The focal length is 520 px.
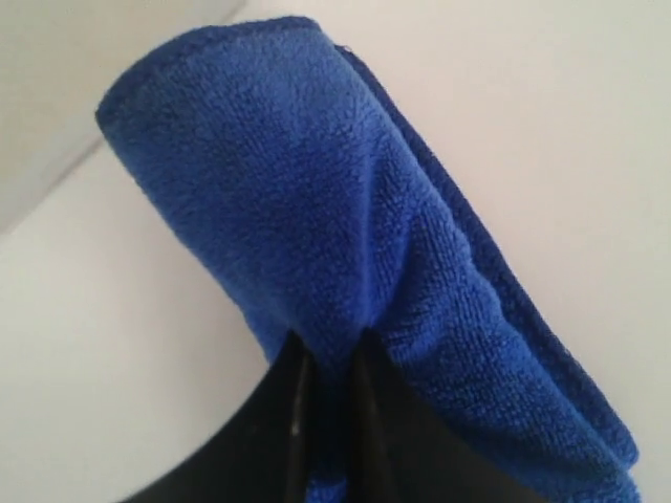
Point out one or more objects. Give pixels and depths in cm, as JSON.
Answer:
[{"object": "cloth", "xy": [315, 210], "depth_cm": 11.0}]

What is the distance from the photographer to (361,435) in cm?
9.8

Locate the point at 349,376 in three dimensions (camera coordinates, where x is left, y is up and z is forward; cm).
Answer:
(-0.3, -2.9, 10.2)

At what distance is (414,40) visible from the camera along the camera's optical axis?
7.09 inches

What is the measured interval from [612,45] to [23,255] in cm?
20.9

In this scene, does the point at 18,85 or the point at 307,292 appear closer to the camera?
the point at 307,292

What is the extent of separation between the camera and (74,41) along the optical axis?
7.75 inches

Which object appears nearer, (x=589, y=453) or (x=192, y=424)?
(x=589, y=453)

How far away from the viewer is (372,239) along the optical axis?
0.112 meters

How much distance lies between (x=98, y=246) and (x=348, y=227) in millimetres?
105

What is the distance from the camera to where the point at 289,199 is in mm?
110

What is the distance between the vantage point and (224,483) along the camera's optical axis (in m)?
0.065

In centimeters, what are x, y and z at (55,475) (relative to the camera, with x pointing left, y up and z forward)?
(8.4, -7.4, 15.8)

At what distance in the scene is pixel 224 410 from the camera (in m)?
0.158

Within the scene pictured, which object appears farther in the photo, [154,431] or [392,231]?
[154,431]

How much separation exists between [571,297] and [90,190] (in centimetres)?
16.1

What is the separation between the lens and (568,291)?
0.508ft

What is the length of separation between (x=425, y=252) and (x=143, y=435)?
10.7 cm
